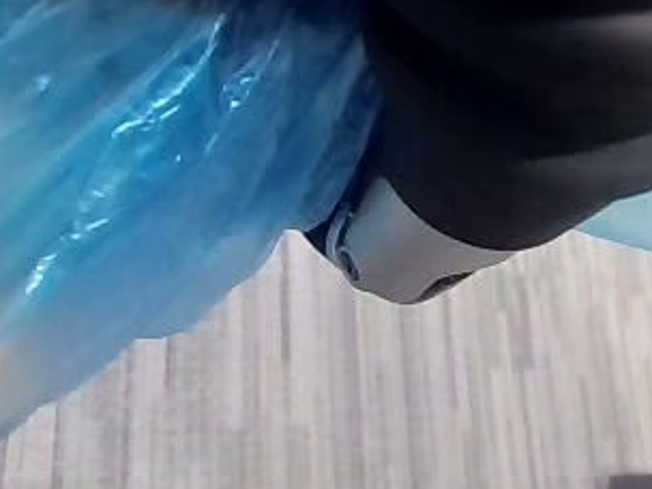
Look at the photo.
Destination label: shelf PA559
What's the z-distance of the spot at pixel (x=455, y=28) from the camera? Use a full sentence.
The image puts the spot at pixel (x=455, y=28) at a depth of 0.064 m.
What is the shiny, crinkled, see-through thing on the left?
It looks like a blue plastic bag.
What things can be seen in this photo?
There is shiny blue plastic, a dark object with a grey rounded part, a bit of something pale blue at the right, and a streaked grey-beige surface.
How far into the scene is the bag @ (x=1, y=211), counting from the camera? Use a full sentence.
The z-distance from the camera to the bag @ (x=1, y=211) is 0.103 m.
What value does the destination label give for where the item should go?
The label says it should go to PA559.
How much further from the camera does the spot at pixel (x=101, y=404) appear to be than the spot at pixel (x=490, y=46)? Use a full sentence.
In this image, the spot at pixel (x=101, y=404) is behind the spot at pixel (x=490, y=46) by roughly 0.615 m.
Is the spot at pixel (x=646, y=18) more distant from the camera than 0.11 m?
No
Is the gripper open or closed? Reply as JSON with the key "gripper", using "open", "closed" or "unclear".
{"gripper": "unclear"}
